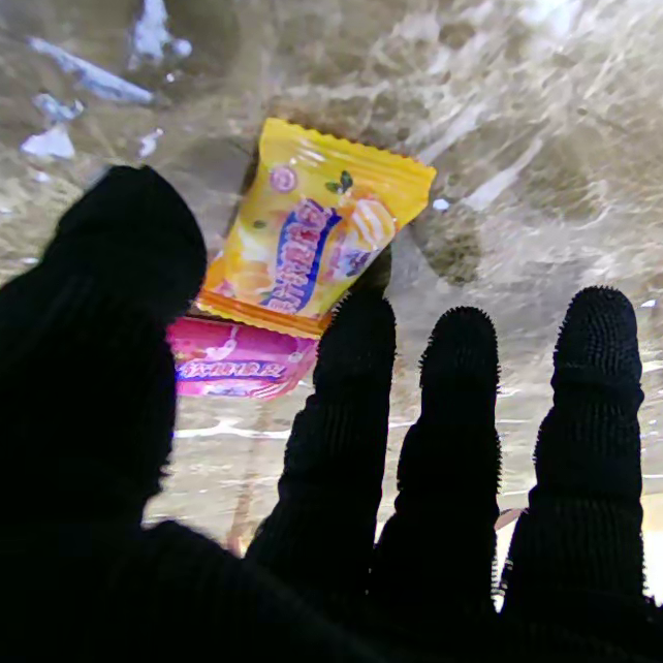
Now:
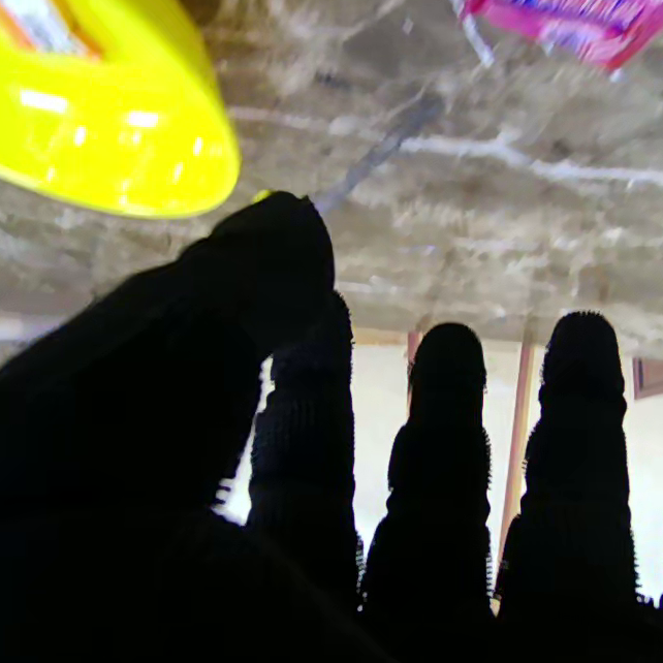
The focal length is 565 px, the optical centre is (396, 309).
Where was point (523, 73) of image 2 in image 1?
hidden
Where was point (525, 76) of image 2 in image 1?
hidden
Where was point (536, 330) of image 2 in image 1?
hidden
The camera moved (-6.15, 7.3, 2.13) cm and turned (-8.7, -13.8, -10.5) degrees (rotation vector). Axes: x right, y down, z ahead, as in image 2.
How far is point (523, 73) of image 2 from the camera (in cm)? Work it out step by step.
In image 1: hidden, so can't triangulate
Depth ≈ 20.2 cm
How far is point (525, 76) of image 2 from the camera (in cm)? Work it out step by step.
In image 1: hidden, so can't triangulate
Depth ≈ 20.4 cm
